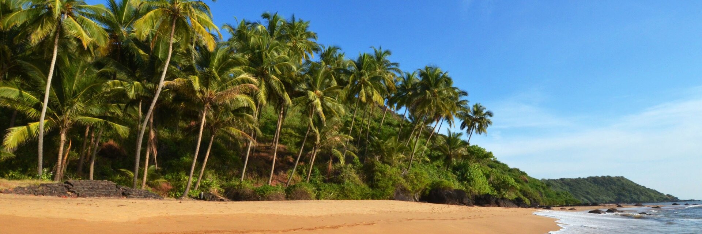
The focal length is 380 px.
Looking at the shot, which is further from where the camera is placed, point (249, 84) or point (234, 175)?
point (234, 175)

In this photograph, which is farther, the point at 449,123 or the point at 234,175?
the point at 449,123

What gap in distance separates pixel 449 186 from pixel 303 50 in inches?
587

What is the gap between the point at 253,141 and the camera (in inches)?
781

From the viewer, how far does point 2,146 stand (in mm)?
13148

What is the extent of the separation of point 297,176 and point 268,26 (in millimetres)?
12903

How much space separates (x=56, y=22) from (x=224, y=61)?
572cm

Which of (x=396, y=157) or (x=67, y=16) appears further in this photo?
(x=396, y=157)

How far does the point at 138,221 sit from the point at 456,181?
2937cm

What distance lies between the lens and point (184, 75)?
15508 mm

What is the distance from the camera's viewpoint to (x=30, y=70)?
14.0 m

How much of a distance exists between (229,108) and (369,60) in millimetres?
11789

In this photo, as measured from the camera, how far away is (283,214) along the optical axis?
1067 cm

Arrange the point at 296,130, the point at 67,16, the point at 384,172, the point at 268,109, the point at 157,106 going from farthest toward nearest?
the point at 268,109 → the point at 296,130 → the point at 384,172 → the point at 157,106 → the point at 67,16

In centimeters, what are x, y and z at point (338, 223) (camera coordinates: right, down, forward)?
(-33, 271, 962)

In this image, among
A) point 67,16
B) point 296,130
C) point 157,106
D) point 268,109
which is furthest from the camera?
point 268,109

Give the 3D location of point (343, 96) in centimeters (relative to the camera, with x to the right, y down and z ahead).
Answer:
(-49, -132, 2467)

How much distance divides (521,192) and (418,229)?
37.0 m

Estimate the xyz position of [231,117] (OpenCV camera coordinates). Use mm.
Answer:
(-5228, 24, 16703)

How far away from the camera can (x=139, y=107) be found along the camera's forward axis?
16.3m

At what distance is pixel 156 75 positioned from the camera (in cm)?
1591

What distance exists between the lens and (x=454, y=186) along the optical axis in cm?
3044

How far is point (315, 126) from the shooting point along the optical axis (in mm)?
22250
